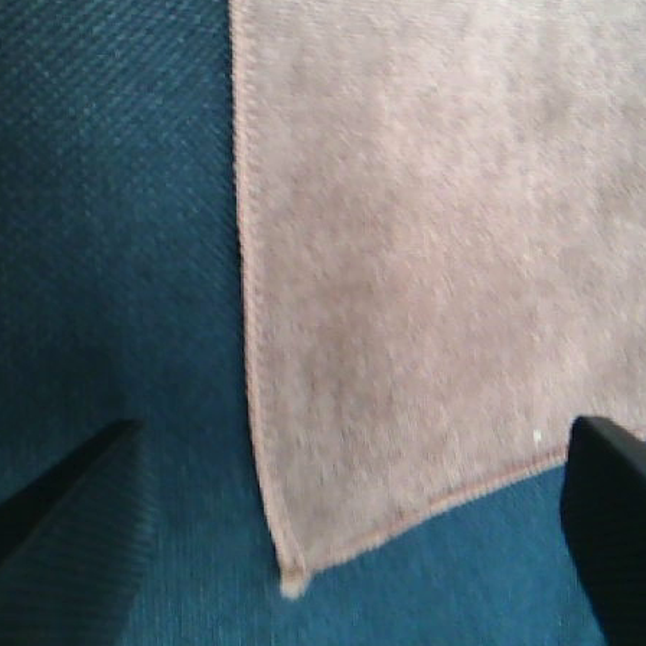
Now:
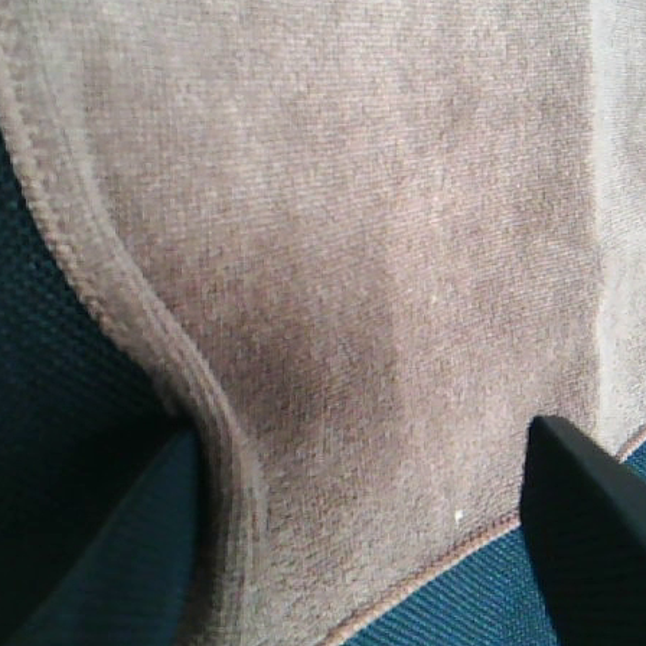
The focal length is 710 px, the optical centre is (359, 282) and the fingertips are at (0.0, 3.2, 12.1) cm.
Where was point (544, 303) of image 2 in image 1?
[620, 272]
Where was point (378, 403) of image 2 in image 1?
[471, 329]
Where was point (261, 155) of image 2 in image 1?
[399, 130]
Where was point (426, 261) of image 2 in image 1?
[520, 226]
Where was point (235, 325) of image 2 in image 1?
[372, 249]
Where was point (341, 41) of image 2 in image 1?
[464, 51]
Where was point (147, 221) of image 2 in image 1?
[319, 168]
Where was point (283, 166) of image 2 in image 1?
[414, 140]
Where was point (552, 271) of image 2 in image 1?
[628, 246]
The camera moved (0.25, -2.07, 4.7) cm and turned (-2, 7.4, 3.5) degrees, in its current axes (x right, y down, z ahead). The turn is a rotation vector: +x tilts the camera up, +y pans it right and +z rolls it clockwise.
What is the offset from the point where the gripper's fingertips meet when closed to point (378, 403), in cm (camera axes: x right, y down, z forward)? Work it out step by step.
Same point in image 1: (471, 329)
Lens distortion: small
Corrected for the turn = (471, 329) rotated by (2, -7.4, -3.5) degrees = (380, 300)
Disparity in y = 300 - 403 = -103 px
Pixels from centre = 300 - 282 = 18 px
Depth = (focal length * move down - pixels from centre * move ahead) / disparity = (710 * (-2.07) - 18 * 4.7) / (-103) = (-1469.7 - 84.6) / (-103) = -1554.3 / (-103) = 15.1 cm
Right of the camera = (x - centre x) * depth / focal length = (378 - 359) * 15.1 / 710 = 0.4 cm
Down from the camera = (y - centre y) * depth / focal length = (403 - 282) * 15.1 / 710 = 2.6 cm
Offset = (right, down, depth) - fingertips = (0.4, 2.6, 15.1) - (0.0, 3.2, 12.1) = (0.4, -0.6, 3.0) cm
Would closing now pinch that exact spot? no
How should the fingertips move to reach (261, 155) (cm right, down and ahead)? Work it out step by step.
Same point in image 1: (399, 130)
Lens distortion: small
Corrected for the turn = (399, 130) rotated by (2, -7.4, -3.5) degrees = (297, 104)
Disparity in y = 104 - 155 = -51 px
Pixels from centre = 104 - 282 = -178 px
Depth = (focal length * move down - pixels from centre * move ahead) / disparity = (710 * (-2.07) - (-178) * 4.7) / (-51) = (-1469.7 - (-836.6)) / (-51) = -633.1 / (-51) = 12.4 cm
Right of the camera = (x - centre x) * depth / focal length = (261 - 359) * 12.4 / 710 = -1.7 cm
Down from the camera = (y - centre y) * depth / focal length = (155 - 282) * 12.4 / 710 = -2.2 cm
Offset = (right, down, depth) - fingertips = (-1.7, -2.2, 12.4) - (0.0, 3.2, 12.1) = (-1.7, -5.4, 0.3) cm
Would closing now pinch that exact spot? no
